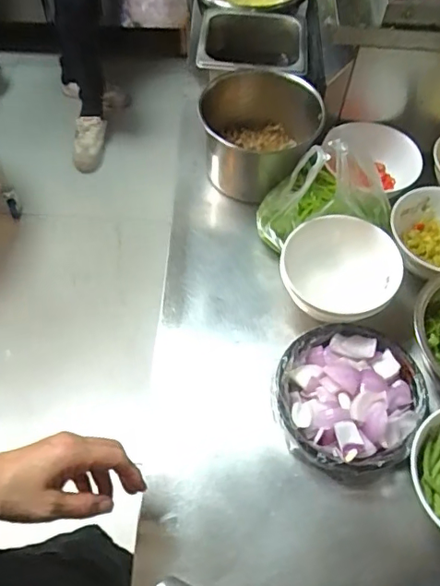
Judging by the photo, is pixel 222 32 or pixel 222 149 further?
pixel 222 32

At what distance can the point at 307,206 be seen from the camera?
736 millimetres

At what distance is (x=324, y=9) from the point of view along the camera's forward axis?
81.5 centimetres

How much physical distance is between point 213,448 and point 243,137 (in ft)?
3.518

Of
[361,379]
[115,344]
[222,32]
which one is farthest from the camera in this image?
[115,344]

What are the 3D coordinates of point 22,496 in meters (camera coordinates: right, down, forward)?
(-0.157, 0.162, 0.430)

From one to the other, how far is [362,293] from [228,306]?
17.9 centimetres

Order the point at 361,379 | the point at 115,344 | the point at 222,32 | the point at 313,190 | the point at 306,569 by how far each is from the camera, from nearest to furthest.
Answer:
1. the point at 306,569
2. the point at 361,379
3. the point at 313,190
4. the point at 222,32
5. the point at 115,344

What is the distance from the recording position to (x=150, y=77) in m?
2.369

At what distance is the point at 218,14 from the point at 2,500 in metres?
0.835

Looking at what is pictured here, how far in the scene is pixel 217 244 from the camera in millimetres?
772

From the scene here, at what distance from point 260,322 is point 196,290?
10.1 cm

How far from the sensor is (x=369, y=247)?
67.2cm

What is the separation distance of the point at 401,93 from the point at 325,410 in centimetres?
49.5

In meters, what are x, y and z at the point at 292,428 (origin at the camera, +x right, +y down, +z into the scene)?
(0.079, 0.147, 0.576)

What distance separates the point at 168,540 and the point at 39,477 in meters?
0.190

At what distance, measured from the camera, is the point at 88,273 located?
1820 millimetres

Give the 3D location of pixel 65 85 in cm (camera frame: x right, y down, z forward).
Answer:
(-66.2, -89.4, 229.4)

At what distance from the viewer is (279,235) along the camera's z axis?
0.715 metres

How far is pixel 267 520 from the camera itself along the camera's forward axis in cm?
57.1

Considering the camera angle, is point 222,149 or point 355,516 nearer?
point 355,516

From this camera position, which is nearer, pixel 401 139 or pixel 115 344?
pixel 401 139

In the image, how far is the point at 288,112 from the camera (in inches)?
33.73
